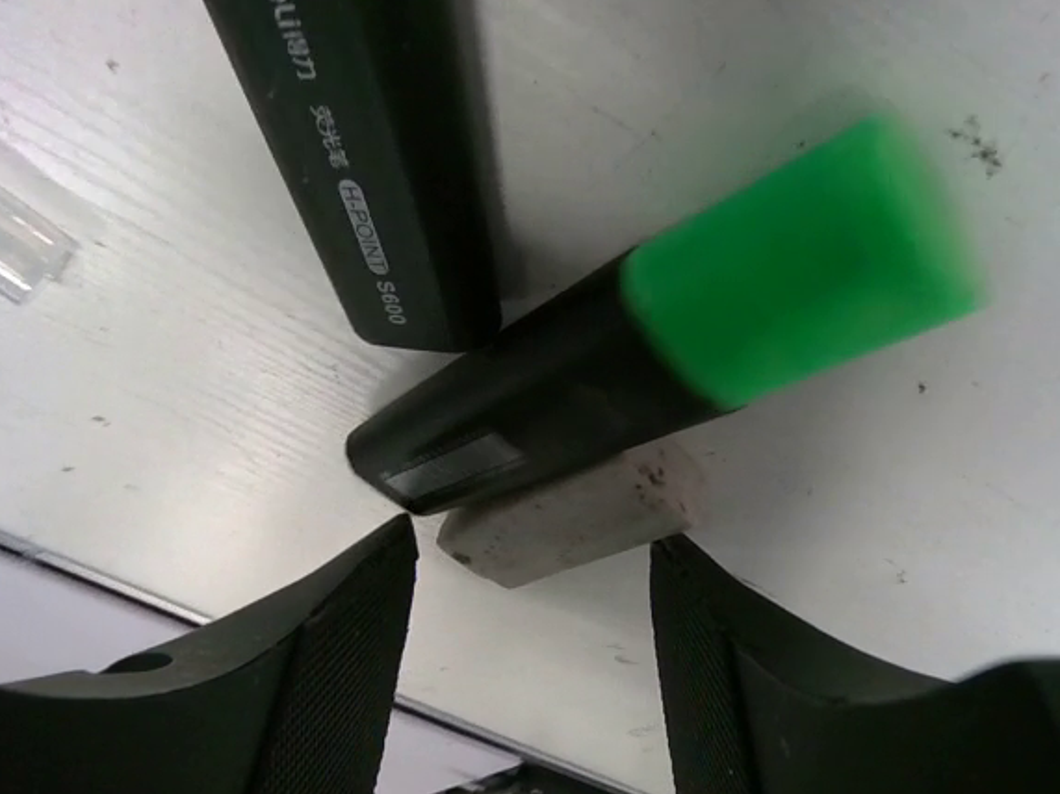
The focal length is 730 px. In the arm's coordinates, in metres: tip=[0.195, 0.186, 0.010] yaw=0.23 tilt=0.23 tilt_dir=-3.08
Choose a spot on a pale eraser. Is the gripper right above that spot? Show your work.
Pale eraser: pixel (591, 503)
Spot straight below the gripper: (532, 531)
Gap right in the picture ≈ 0.013 m
Gap up in the picture ≈ 0.021 m
Picture right, in the arm's axes = (cos(yaw), sin(yaw)) = (cos(0.23), sin(0.23)) = (0.974, 0.228)
Picture up, in the arm's axes = (-sin(yaw), cos(yaw)) = (-0.228, 0.974)
Move = gap right * picture right + gap up * picture up = 0.013 * (0.974, 0.228) + 0.021 * (-0.228, 0.974) = (0.008, 0.023) m
Target = tip + move = (0.195, 0.186) + (0.008, 0.023) = (0.203, 0.209) m
Distance to move = sqrt(0.008^2 + 0.023^2) = 0.024 m
Lined up (within 0.02 m)? 0.024 >= 0.02, so no
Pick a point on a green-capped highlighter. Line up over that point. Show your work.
Green-capped highlighter: pixel (674, 366)
Spot straight below the gripper: (532, 531)
Gap right in the picture ≈ 0.023 m
Gap up in the picture ≈ 0.060 m
Picture right, in the arm's axes = (cos(yaw), sin(yaw)) = (cos(0.23), sin(0.23)) = (0.974, 0.228)
Picture up, in the arm's axes = (-sin(yaw), cos(yaw)) = (-0.228, 0.974)
Move = gap right * picture right + gap up * picture up = 0.023 * (0.974, 0.228) + 0.060 * (-0.228, 0.974) = (0.009, 0.064) m
Target = tip + move = (0.195, 0.186) + (0.009, 0.064) = (0.204, 0.250) m
Distance to move = sqrt(0.009^2 + 0.064^2) = 0.065 m
Already lined up (within 0.02 m)? 0.065 >= 0.02, so no
